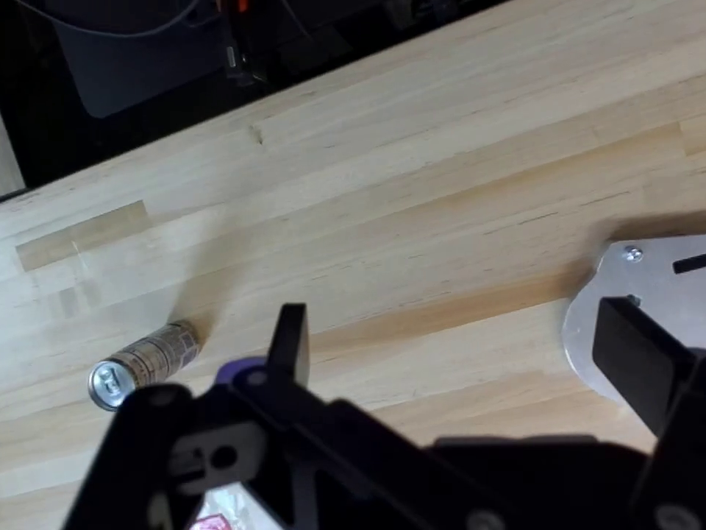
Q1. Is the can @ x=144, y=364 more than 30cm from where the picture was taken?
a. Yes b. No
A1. a

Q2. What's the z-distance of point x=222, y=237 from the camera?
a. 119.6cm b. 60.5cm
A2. b

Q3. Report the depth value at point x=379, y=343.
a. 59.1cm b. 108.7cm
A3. a

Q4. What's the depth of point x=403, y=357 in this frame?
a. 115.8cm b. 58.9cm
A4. b

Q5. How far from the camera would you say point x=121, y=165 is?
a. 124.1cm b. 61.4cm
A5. b

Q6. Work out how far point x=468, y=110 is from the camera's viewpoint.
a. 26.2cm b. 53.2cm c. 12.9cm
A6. b

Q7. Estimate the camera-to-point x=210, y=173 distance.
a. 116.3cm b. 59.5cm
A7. b

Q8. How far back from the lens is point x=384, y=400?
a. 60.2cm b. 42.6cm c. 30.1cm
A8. a

